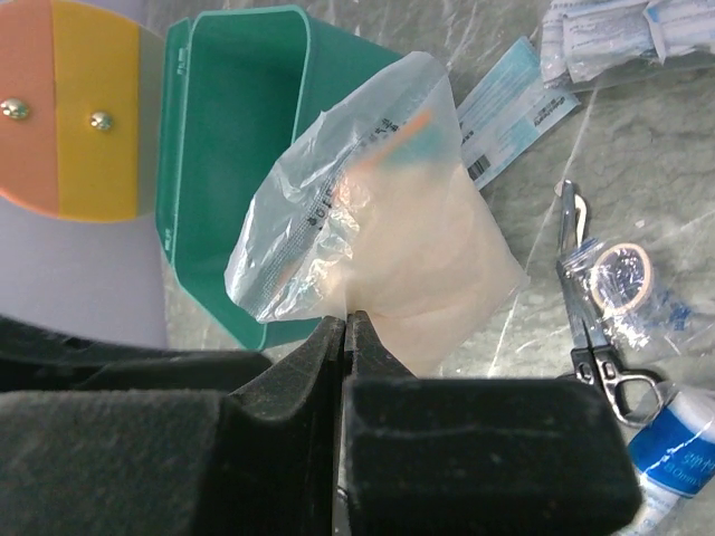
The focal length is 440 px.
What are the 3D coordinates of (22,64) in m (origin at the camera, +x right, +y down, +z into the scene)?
(-0.337, -0.197, 0.427)

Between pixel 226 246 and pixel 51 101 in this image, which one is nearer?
pixel 226 246

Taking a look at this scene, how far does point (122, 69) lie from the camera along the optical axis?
18.92 inches

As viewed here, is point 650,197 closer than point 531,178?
Yes

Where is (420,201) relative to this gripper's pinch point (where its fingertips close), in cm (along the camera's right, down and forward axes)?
(2.1, -3.8, -0.5)

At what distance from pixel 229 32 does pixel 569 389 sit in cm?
36.7

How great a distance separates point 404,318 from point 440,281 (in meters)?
0.019

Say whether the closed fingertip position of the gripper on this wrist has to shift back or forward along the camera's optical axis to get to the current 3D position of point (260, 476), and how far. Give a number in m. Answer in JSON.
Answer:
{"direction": "back", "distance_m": 0.103}

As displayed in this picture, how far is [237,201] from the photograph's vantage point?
1.319ft

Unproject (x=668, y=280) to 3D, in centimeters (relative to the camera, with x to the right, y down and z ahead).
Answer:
(15.8, 0.8, 22.7)

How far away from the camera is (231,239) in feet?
1.353

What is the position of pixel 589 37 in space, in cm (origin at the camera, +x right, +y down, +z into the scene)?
(11.6, -11.8, 22.5)

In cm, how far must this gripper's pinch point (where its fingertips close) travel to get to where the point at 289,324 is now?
15.0

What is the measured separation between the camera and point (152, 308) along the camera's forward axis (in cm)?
75.6

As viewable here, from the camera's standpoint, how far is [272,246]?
145 millimetres

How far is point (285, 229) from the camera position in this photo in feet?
0.458

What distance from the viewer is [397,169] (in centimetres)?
13.6

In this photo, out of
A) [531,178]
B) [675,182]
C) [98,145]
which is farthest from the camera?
[98,145]

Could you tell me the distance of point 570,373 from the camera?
0.267 meters

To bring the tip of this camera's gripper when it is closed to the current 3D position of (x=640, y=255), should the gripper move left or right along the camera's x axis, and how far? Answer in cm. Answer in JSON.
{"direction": "right", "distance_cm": 14.4}

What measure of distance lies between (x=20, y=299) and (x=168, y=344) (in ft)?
0.724

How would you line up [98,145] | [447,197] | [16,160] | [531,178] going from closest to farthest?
1. [447,197]
2. [531,178]
3. [16,160]
4. [98,145]

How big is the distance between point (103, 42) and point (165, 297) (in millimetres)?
413

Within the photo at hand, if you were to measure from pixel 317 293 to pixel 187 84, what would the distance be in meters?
0.273

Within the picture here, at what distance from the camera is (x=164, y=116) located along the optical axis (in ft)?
1.585

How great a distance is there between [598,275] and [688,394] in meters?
0.070

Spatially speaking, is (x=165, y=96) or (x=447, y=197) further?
(x=165, y=96)
